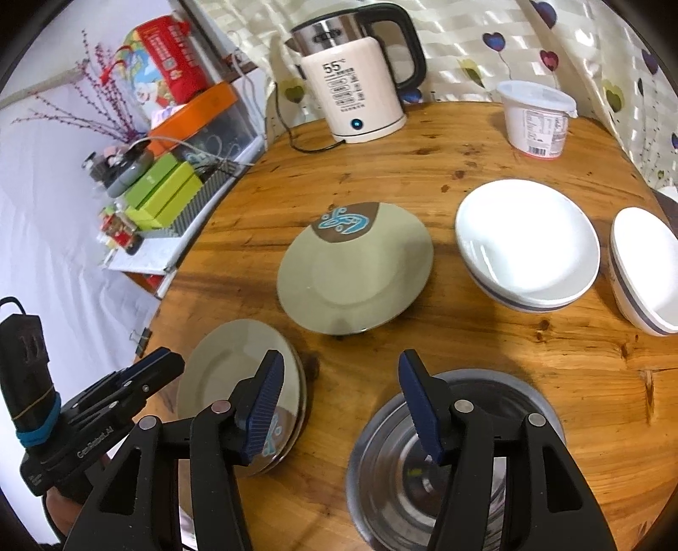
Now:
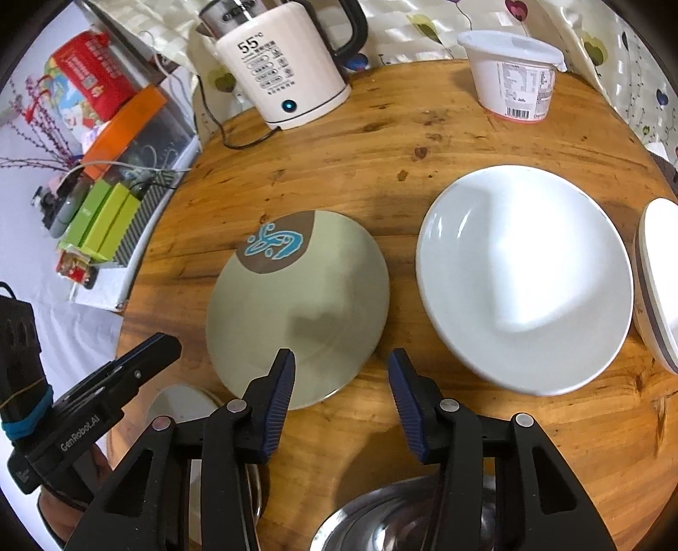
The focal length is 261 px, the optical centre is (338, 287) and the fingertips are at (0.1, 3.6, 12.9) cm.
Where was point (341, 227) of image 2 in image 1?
[399, 216]
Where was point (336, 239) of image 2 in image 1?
[395, 224]
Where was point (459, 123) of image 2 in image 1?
[490, 156]
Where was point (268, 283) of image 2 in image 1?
[336, 250]
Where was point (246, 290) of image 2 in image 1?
[316, 254]
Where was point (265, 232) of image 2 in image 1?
[338, 213]
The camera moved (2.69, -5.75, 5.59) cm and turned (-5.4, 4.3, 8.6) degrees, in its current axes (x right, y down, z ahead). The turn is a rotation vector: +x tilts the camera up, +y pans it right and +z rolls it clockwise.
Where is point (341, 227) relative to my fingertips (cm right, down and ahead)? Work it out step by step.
Match in image 1: (399, 216)
Lens distortion: too large to triangulate
Depth by eye ~ 18.5 cm
Right of the camera = (x - centre x) * depth / focal length = (341 - 338) * 18.5 / 261 = 0.2 cm
Down from the camera = (y - centre y) * depth / focal length = (227 - 287) * 18.5 / 261 = -4.3 cm
Offset = (right, down, depth) - fingertips = (0.2, -4.3, 18.5) - (0.1, 3.6, 12.9) = (0.1, -7.9, 5.6) cm
Between the fingers? no
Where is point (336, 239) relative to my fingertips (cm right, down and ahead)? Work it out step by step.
Match in image 1: (395, 224)
Lens distortion: too large to triangulate
Depth by eye ~ 18.5 cm
Right of the camera = (x - centre x) * depth / focal length = (336 - 338) * 18.5 / 261 = -0.1 cm
Down from the camera = (y - centre y) * depth / focal length = (239 - 287) * 18.5 / 261 = -3.4 cm
Offset = (right, down, depth) - fingertips = (-0.1, -3.4, 18.5) - (0.1, 3.6, 12.9) = (-0.2, -7.0, 5.6) cm
Between the fingers? no
